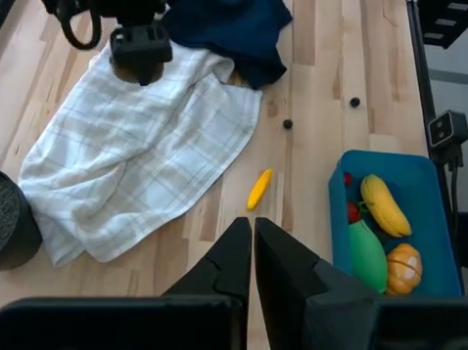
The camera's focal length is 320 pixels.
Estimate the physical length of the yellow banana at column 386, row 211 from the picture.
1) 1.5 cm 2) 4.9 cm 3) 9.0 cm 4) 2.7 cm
3
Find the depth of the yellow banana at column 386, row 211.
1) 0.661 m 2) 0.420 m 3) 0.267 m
2
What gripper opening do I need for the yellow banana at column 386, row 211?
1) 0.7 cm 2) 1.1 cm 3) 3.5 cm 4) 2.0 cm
3
